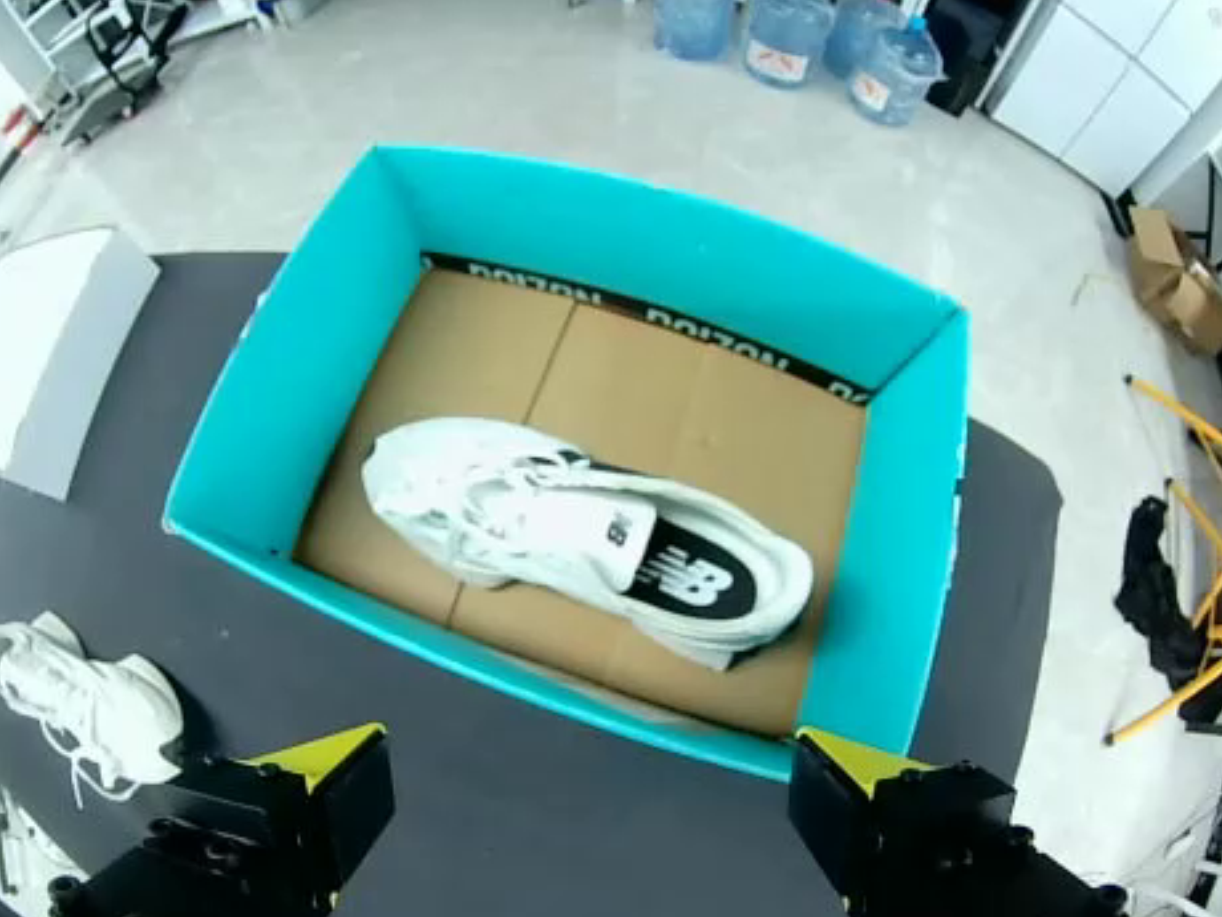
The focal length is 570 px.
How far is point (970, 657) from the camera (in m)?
0.382
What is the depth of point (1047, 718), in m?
1.094
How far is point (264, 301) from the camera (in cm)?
26.6
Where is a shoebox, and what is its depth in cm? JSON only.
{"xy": [692, 338], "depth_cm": 42.0}
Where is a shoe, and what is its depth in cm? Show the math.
Location: (498, 503)
Edges: (564, 594), (608, 466)
Apparent span = sqrt((608 - 564)**2 + (594 - 466)**2) = 135 px
Real span ~ 7.3 cm
Depth = focal length * real span / apparent span = 570 * 7.3 / 135 = 30.8 cm
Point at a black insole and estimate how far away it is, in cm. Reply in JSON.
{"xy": [686, 575], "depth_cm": 34.1}
